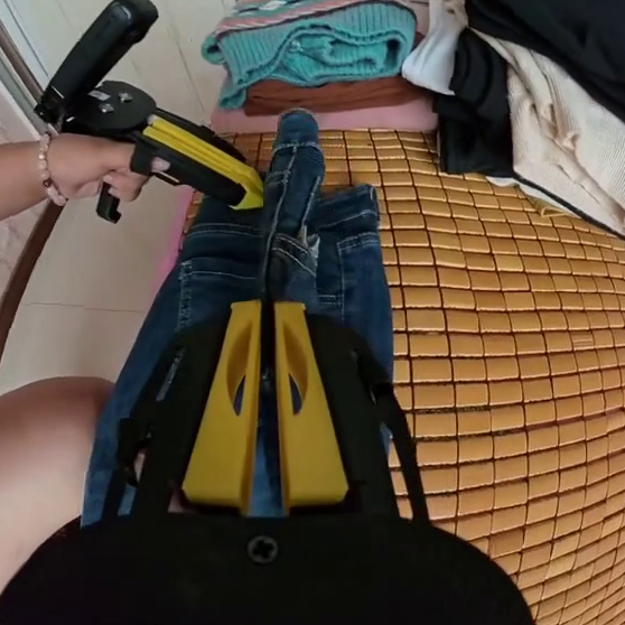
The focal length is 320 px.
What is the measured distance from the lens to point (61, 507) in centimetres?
20.0

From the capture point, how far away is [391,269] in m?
0.357

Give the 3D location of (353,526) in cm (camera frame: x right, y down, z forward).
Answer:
(0.9, 3.8, 5.0)

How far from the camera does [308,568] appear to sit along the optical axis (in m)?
0.043

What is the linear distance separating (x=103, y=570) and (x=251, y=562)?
1.03 inches

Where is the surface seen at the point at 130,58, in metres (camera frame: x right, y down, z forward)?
(-0.639, -0.950, 0.811)

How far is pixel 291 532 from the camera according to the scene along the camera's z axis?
0.048m

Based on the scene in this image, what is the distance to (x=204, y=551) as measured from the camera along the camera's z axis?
0.043 meters

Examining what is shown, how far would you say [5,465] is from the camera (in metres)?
0.186

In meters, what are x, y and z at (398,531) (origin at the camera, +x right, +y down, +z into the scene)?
(0.017, 0.040, 0.050)

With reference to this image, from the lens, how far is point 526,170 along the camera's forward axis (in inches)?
12.18

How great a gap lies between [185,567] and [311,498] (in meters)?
0.029

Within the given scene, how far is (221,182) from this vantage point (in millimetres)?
222

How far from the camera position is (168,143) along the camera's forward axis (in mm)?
191
